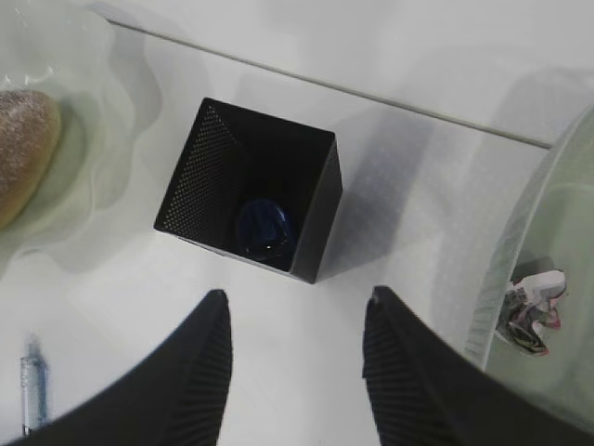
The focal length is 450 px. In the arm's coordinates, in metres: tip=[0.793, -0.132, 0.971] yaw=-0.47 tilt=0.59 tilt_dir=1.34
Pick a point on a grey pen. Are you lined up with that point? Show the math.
Grey pen: at (33, 369)
Spot straight below the gripper: (332, 281)
Error right in the picture ~ -0.208 m
Error up in the picture ~ -0.059 m
Picture right, in the arm's axes = (cos(yaw), sin(yaw)) = (cos(-0.47), sin(-0.47)) = (0.892, -0.453)
Picture up, in the arm's axes = (-sin(yaw), cos(yaw)) = (0.453, 0.892)
Move = error right * picture right + error up * picture up = -0.208 * (0.892, -0.453) + (-0.059) * (0.453, 0.892) = (-0.212, 0.042) m
Target = tip + move = (0.793, -0.132) + (-0.212, 0.042) = (0.581, -0.090) m
Distance to move = sqrt((-0.212)**2 + 0.042**2) = 0.216 m
Lined up (within 0.02 m)? 0.216 >= 0.02, so no
